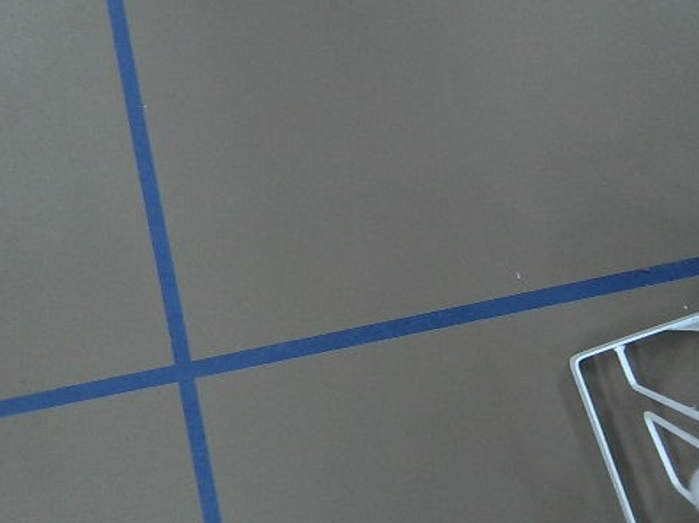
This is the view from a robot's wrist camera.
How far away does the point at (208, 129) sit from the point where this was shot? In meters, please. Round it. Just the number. 0.41
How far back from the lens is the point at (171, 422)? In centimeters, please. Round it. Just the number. 40
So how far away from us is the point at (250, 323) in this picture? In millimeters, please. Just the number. 397
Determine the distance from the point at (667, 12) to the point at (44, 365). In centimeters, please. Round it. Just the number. 42
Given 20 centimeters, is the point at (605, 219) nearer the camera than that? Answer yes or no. No
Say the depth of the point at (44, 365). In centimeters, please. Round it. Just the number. 41
